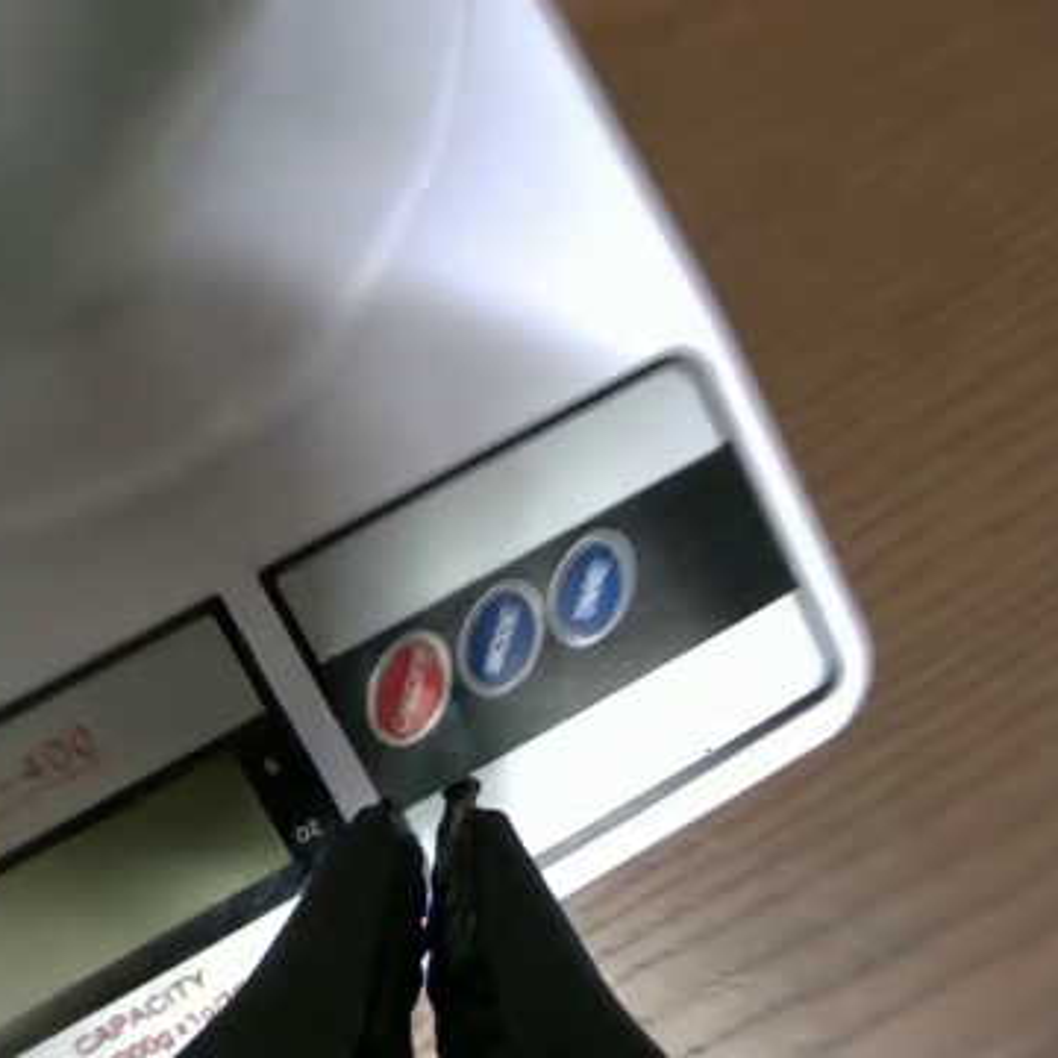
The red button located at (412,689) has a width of 1.1cm.
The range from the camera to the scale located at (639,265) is 13.5cm.
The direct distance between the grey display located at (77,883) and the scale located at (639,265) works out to 11.4cm.
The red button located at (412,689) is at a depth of 13.2cm.
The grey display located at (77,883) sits 12.6cm from the camera.
